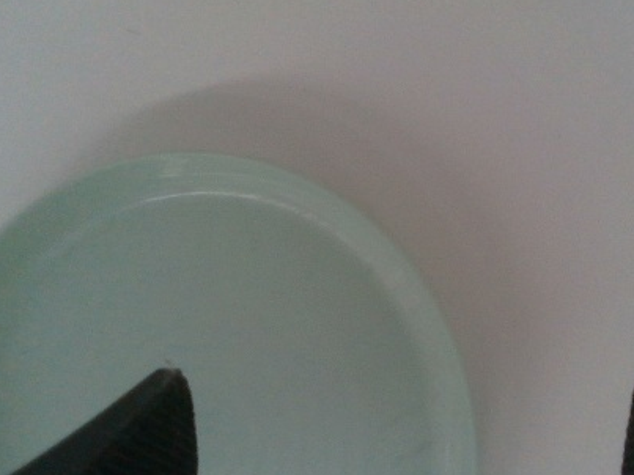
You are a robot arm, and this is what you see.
(1) Where along the depth axis is the point at column 106, row 255, counting from the camera? No need to be exact. Say it as you would aloud.
Solution: Twenty-five centimetres
(2) How much distance separates the camera from the point at column 578, row 467? No need to be exact. Say it as you would aloud.
Solution: Twenty-one centimetres
(3) Report the point-to-point distance between the point at column 30, row 384 and the point at column 10, row 436. No need to be exact. Say it as you would aloud.
Solution: Two centimetres
(4) What's the distance from my viewpoint to the point at column 30, row 384? No need to be exact. Say it as you would aloud.
Solution: Twenty-five centimetres
(5) Estimate the camera's range to the point at column 296, row 414. No need to be exact. Say it as you would aloud.
Solution: Twenty-three centimetres
(6) What's the depth of the point at column 10, row 436 in this frame? No need to be exact. Say it as you would aloud.
Solution: Twenty-six centimetres
(7) What's the distance from my viewpoint to the point at column 494, row 412? No need to be exact. Say it as you would aloud.
Solution: Twenty-two centimetres
